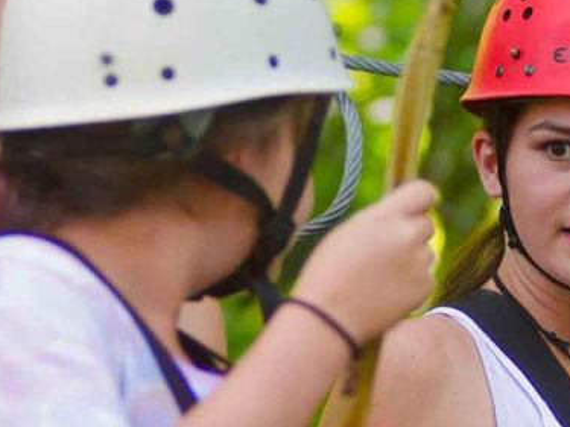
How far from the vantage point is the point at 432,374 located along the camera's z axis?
590cm

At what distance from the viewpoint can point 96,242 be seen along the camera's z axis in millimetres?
4098

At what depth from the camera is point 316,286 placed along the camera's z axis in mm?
3816

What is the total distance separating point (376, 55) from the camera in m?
17.7

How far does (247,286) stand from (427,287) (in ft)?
1.35

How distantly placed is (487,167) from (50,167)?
248cm

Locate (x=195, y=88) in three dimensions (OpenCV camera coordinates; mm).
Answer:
(-94, -130, 4030)

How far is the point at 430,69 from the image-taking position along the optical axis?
3.97 meters

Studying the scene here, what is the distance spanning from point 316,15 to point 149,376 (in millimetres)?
519

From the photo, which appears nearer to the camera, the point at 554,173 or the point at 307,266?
the point at 307,266

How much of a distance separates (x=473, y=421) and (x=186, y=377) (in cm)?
185

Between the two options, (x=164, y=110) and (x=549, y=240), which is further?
(x=549, y=240)

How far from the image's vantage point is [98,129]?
4.07m

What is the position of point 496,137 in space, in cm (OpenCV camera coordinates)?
(36, -13, 651)

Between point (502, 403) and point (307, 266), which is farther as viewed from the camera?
point (502, 403)

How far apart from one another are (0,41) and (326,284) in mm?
623

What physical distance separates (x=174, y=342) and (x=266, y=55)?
333 millimetres

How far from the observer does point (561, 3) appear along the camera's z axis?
6459 millimetres

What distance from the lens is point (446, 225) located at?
12555 millimetres

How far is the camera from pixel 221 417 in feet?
11.9

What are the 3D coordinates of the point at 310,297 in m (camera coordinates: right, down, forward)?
(0.03, 0.08, 3.79)
